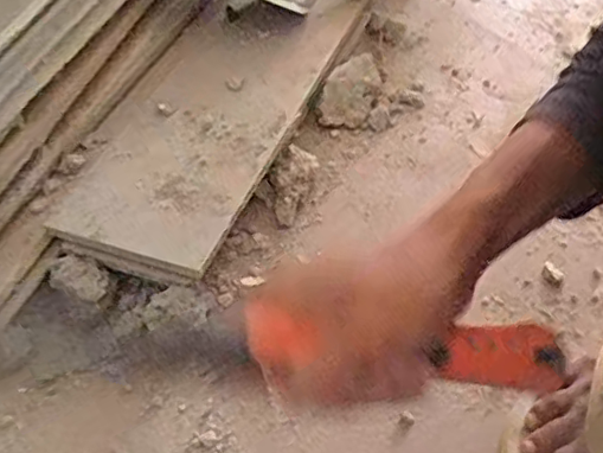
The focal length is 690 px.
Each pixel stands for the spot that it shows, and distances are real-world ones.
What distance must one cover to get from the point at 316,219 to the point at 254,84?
132mm

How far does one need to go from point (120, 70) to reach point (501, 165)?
1.208 feet

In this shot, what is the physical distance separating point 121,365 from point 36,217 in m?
0.130

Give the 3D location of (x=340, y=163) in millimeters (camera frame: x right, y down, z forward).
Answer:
(34, -54, 599)

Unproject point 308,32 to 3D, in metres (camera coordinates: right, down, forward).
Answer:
(0.007, -0.178, 0.654)

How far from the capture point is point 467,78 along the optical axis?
68.2 cm

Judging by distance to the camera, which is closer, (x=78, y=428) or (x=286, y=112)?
(x=78, y=428)

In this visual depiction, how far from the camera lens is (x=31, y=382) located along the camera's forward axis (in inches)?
17.90

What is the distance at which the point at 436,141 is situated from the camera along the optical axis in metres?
0.622

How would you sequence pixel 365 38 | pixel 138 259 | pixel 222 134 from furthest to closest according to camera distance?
pixel 365 38 → pixel 222 134 → pixel 138 259

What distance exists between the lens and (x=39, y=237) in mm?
500

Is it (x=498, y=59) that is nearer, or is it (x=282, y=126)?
(x=282, y=126)

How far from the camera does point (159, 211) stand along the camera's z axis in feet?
1.651

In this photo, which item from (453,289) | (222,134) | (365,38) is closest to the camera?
(453,289)

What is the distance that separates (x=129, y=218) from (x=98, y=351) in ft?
0.316

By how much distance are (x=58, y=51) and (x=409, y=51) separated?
33.5 cm

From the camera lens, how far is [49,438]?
1.434 ft

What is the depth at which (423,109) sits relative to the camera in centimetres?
64.9

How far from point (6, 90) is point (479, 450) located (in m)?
0.408

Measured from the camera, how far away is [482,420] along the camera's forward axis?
1.486 feet

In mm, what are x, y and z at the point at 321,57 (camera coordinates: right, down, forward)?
(18, -148, 622)

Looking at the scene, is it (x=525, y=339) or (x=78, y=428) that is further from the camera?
(x=525, y=339)

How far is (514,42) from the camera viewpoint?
2.376ft
